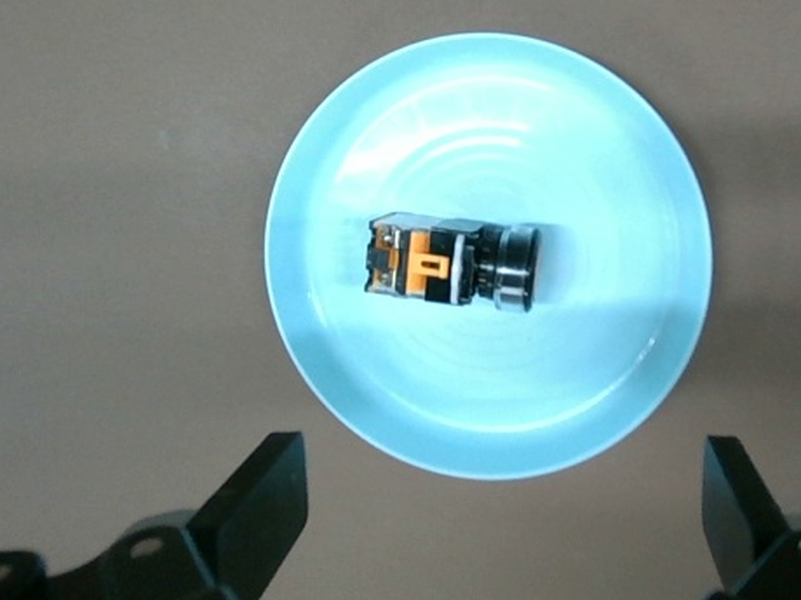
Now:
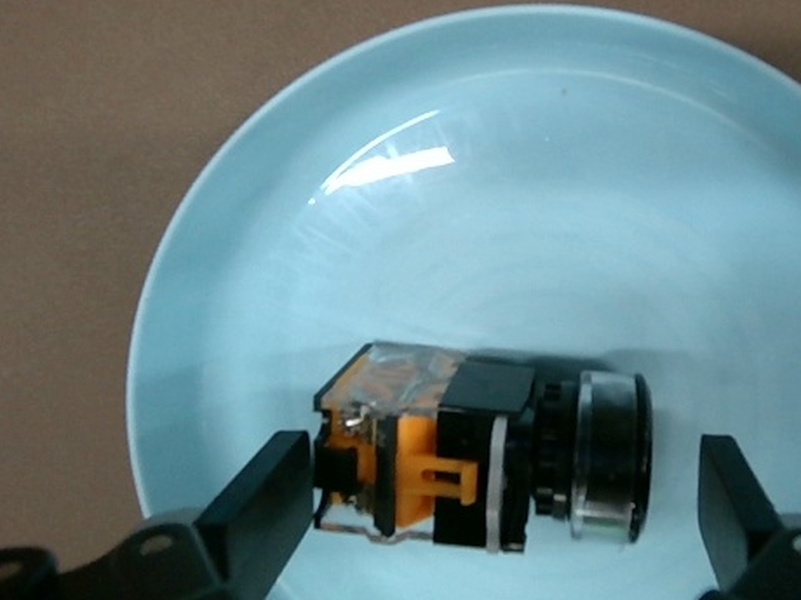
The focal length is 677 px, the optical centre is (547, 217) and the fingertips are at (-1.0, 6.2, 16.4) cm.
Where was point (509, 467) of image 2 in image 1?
[464, 259]
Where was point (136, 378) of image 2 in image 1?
[271, 220]
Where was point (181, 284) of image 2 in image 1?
[296, 177]
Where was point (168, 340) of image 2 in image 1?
[288, 203]
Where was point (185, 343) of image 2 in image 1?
[297, 206]
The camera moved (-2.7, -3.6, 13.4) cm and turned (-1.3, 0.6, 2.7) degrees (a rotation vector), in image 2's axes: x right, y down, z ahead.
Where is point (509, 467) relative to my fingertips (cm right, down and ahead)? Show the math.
In image 1: (464, 259)
Lens distortion: small
Corrected for the turn = (464, 259) rotated by (1.3, -0.6, -2.7) degrees = (459, 248)
Disparity in y = 248 - 467 = -219 px
Pixels from centre = 248 - 217 = 31 px
Depth = (focal length · move down - pixels from centre · move ahead) / disparity = (677 · (-3.6) - 31 · 13.4) / (-219) = (-2437.2 - 415.4) / (-219) = -2852.6 / (-219) = 13.0 cm
Right of the camera = (x - centre x) · depth / focal length = (509 - 547) · 13.0 / 677 = -0.7 cm
Down from the camera = (y - centre y) · depth / focal length = (467 - 217) · 13.0 / 677 = 4.8 cm
Offset = (right, down, depth) - fingertips = (-0.7, 4.8, 13.0) - (-1.0, 6.2, 16.4) = (0.3, -1.4, -3.4) cm
Would the fingertips close on that exact spot? maybe
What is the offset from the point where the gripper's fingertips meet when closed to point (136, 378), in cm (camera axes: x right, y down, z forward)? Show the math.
In image 1: (271, 220)
Lens distortion: small
Corrected for the turn = (271, 220) rotated by (1.3, -0.6, -2.7) degrees = (263, 218)
Disparity in y = 218 - 378 = -160 px
Pixels from centre = 218 - 217 = 1 px
Depth = (focal length · move down - pixels from centre · move ahead) / disparity = (677 · (-3.6) - 1 · 13.4) / (-160) = (-2437.2 - 13.4) / (-160) = -2450.6 / (-160) = 15.3 cm
Right of the camera = (x - centre x) · depth / focal length = (136 - 547) · 15.3 / 677 = -9.3 cm
Down from the camera = (y - centre y) · depth / focal length = (378 - 217) · 15.3 / 677 = 3.6 cm
Offset = (right, down, depth) - fingertips = (-9.3, 3.6, 15.3) - (-1.0, 6.2, 16.4) = (-8.3, -2.6, -1.1) cm
Would the fingertips close on that exact spot? no
